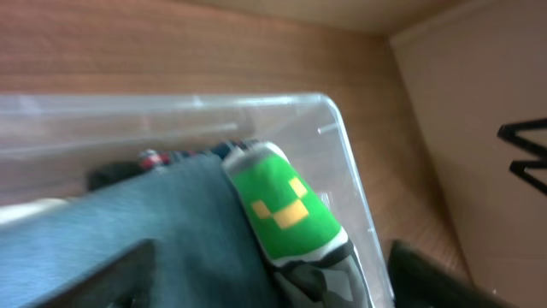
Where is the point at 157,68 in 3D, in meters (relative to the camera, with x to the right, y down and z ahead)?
(-0.129, -0.094, 0.305)

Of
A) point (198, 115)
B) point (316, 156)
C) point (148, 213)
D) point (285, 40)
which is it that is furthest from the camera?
point (285, 40)

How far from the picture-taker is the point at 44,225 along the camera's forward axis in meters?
0.129

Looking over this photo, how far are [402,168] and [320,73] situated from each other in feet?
0.987

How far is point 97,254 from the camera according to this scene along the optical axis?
0.137 meters

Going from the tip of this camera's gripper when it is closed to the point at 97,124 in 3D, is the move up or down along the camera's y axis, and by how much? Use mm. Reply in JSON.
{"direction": "up", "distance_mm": 51}

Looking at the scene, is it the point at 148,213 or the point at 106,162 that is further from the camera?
the point at 106,162

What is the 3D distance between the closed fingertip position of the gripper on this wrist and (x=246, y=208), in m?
0.063

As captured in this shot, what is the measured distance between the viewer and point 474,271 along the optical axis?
75.1cm

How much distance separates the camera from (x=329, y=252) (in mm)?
134

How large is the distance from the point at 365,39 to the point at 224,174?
0.624m

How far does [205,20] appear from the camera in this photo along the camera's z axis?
1.199 ft

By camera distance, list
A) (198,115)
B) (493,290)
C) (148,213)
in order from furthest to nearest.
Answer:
(493,290)
(198,115)
(148,213)

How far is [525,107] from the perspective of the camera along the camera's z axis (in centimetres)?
60.2

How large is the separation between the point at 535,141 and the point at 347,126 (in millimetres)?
281

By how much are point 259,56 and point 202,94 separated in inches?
5.00

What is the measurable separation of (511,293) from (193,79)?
911 millimetres

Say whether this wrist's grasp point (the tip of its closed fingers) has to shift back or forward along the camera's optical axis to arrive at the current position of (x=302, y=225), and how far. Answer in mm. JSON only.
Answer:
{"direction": "forward", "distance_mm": 44}

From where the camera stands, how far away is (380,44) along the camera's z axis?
73.1 centimetres

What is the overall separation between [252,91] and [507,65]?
1.964ft

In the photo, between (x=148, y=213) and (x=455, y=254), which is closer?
(x=148, y=213)

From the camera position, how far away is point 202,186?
0.174 metres

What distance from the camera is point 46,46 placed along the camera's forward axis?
0.797 feet

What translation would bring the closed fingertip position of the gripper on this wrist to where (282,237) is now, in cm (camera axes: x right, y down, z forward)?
(0.5, 0.9, 4.7)

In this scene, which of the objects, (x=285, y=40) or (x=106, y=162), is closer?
(x=106, y=162)

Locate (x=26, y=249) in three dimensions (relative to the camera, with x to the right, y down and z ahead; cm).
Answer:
(-11.1, 4.2, 12.3)

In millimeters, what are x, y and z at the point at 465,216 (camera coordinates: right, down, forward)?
(511, 165, 736)
